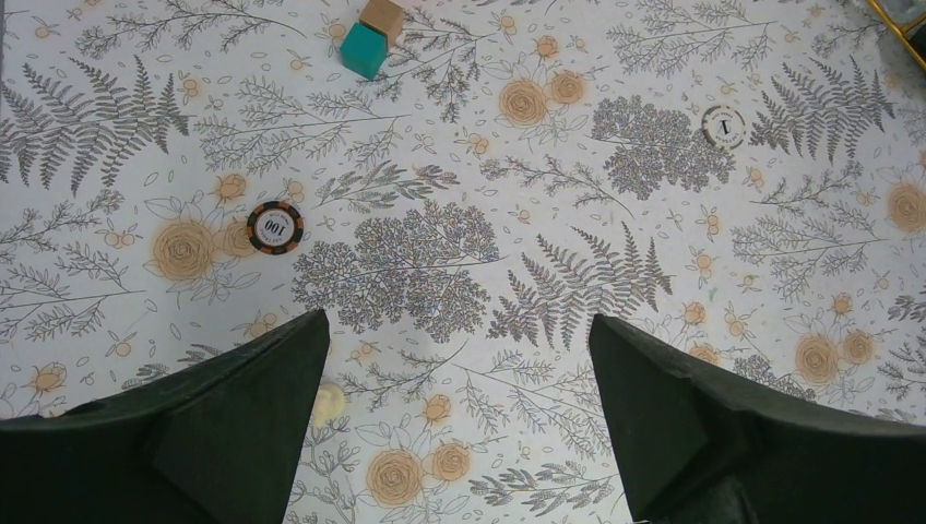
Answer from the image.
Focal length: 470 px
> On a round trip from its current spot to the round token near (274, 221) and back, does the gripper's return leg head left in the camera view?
no
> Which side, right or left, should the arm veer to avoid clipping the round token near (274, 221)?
right
